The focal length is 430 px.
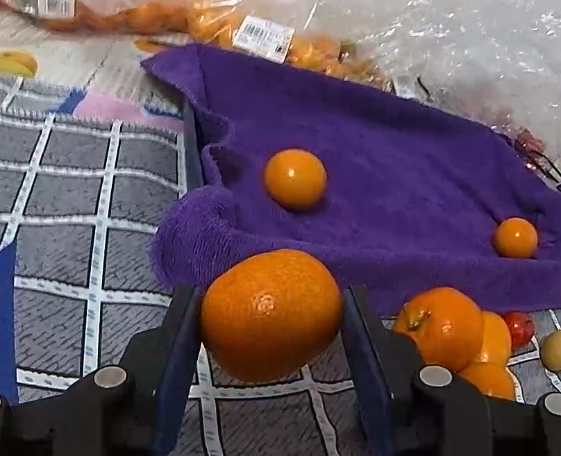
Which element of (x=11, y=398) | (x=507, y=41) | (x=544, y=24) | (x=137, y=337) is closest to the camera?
(x=137, y=337)

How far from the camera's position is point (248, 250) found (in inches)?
6.36

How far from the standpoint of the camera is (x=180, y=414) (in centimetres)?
8.3

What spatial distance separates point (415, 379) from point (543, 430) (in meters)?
0.029

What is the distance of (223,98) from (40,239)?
177 millimetres

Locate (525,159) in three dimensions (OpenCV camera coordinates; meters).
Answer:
(0.302, -0.078, 0.458)

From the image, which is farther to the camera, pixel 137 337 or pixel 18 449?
pixel 137 337

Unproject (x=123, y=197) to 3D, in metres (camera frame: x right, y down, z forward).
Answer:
(-0.077, -0.014, 0.199)

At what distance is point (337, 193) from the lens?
0.271 metres

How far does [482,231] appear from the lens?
0.304 metres

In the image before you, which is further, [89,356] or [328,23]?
[328,23]

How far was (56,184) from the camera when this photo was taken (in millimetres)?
192

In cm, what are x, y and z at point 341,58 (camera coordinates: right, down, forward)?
(6.6, -17.9, 42.7)

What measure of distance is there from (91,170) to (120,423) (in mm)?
168

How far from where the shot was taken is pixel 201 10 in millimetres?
395

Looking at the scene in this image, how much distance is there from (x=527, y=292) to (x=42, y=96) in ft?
1.111

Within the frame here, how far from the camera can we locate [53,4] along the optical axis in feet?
0.949

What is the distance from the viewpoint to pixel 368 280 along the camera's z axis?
0.609ft

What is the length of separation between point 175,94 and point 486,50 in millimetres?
331

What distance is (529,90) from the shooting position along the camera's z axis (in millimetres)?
408

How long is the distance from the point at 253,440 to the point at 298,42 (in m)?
0.367

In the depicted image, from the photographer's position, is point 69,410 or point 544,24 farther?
point 544,24

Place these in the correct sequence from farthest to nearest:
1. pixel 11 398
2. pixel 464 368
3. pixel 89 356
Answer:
pixel 464 368 > pixel 89 356 > pixel 11 398
